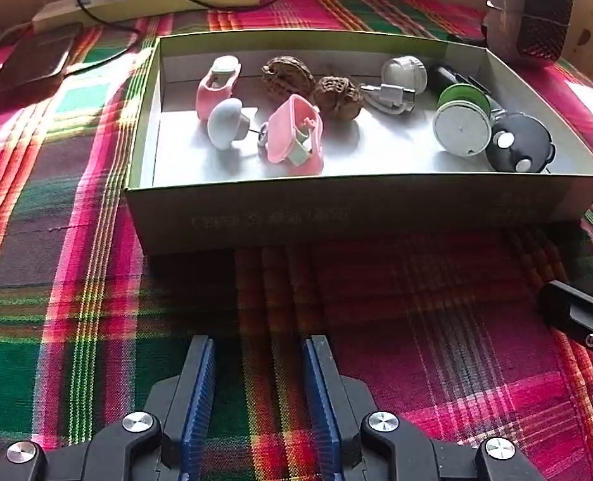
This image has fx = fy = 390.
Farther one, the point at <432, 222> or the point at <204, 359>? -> point at <432, 222>
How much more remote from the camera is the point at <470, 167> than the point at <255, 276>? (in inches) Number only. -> 2.3
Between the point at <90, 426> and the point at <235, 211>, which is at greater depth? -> point at <235, 211>
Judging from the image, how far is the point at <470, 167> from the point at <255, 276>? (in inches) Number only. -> 5.5
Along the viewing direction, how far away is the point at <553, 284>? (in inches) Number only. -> 5.5
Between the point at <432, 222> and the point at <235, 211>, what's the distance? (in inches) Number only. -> 3.4
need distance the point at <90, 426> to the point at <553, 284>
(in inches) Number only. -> 7.3
